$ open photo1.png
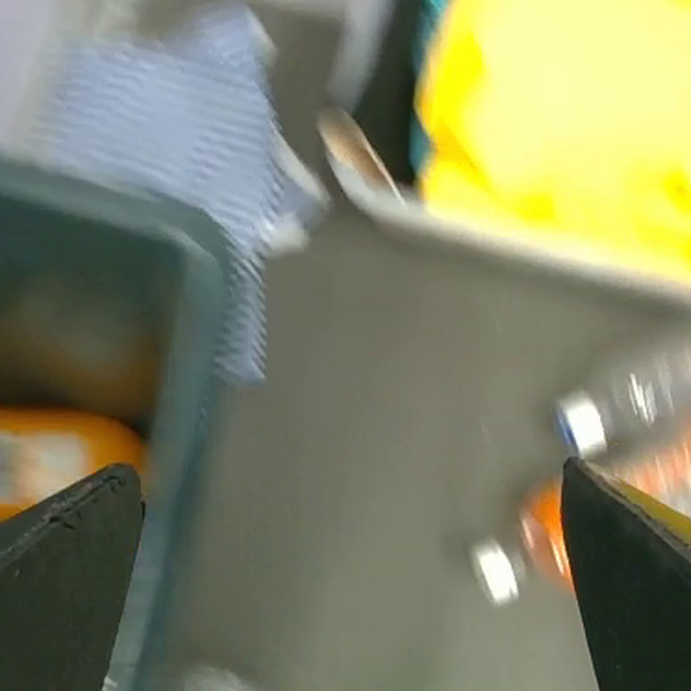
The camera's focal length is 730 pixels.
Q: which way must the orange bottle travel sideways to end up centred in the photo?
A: right
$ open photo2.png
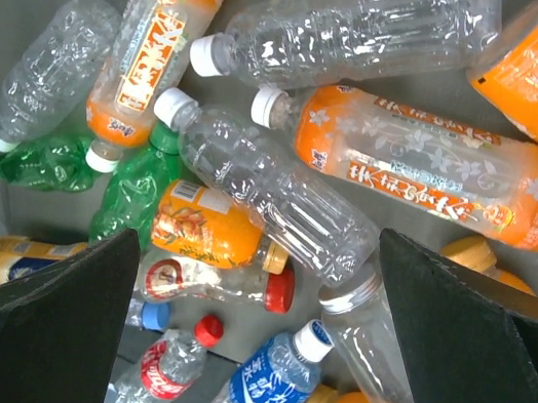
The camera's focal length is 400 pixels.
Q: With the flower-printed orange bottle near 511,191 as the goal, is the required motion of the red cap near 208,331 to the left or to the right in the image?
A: right
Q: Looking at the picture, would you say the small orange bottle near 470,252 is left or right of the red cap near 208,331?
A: right
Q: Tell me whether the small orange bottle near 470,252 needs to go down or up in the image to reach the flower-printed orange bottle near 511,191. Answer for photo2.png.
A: up
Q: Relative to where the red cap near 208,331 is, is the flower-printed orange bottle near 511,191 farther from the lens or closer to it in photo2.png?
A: closer
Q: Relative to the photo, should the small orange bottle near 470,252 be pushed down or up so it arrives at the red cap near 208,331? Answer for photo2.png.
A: down
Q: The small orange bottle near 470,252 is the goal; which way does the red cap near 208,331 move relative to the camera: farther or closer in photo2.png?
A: closer
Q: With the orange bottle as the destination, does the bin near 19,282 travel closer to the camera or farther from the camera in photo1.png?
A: farther
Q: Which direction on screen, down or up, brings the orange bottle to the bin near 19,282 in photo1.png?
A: up
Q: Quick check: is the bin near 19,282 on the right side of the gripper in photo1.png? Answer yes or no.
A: No
